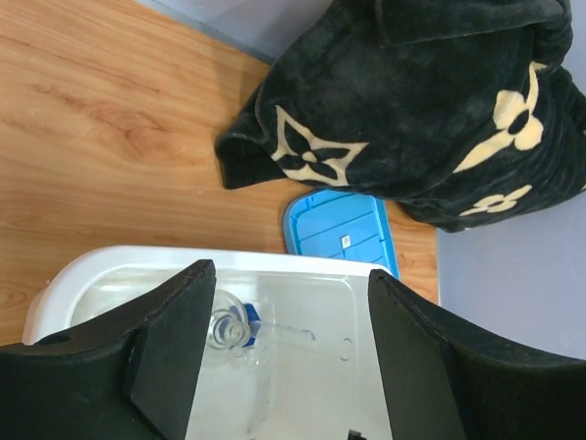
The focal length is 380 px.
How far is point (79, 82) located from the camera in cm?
37.5

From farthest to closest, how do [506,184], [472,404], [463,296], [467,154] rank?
1. [463,296]
2. [506,184]
3. [467,154]
4. [472,404]

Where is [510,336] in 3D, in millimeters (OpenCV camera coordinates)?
(461, 246, 803)

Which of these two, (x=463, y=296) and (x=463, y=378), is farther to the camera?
(x=463, y=296)

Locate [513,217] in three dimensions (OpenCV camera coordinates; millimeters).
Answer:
(429, -5, 740)

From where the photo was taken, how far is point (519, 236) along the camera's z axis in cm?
80.6

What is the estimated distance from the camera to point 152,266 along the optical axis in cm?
22.7

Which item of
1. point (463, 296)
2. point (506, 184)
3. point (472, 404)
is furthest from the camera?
point (463, 296)

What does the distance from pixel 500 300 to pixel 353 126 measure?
608 mm

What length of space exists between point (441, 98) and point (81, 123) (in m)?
0.362

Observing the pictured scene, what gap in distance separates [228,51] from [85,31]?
0.177 metres

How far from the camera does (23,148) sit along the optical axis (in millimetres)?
336

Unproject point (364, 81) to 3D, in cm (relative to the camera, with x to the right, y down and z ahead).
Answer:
(7.5, -14.7, 40.5)

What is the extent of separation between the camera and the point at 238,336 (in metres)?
0.378

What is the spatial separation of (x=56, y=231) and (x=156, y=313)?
31.6 cm

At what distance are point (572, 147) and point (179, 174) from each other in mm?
596

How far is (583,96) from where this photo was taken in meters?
0.573

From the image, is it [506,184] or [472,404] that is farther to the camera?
[506,184]

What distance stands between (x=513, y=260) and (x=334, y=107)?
1.973ft

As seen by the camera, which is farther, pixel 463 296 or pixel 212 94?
pixel 463 296

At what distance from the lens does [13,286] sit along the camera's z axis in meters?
0.321

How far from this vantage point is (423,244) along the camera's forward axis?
0.816 m

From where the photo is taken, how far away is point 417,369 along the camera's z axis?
3.44 inches
